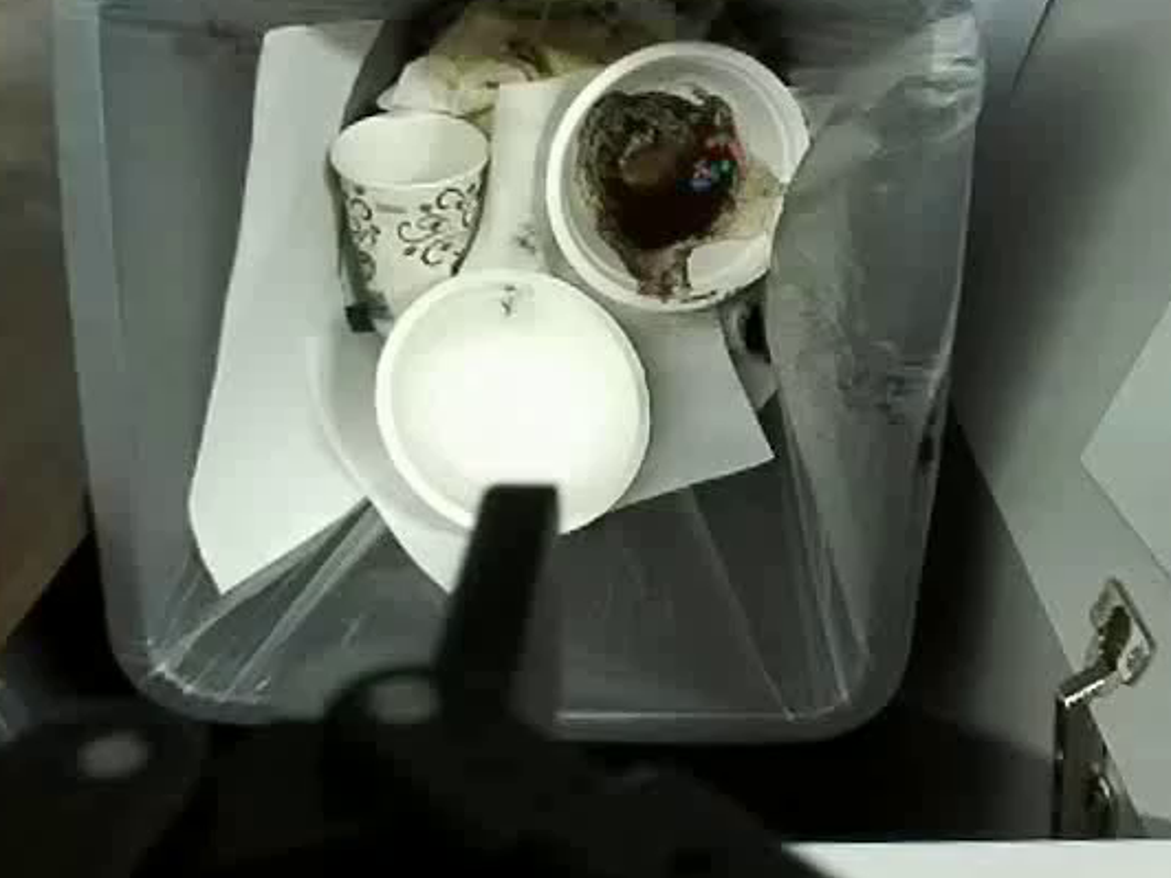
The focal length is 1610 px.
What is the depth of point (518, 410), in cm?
92.7
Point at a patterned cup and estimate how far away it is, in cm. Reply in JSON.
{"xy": [406, 155], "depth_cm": 90.7}
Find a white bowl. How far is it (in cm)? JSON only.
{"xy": [513, 375], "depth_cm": 93.0}
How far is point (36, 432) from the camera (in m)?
0.85
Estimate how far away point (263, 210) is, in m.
0.82
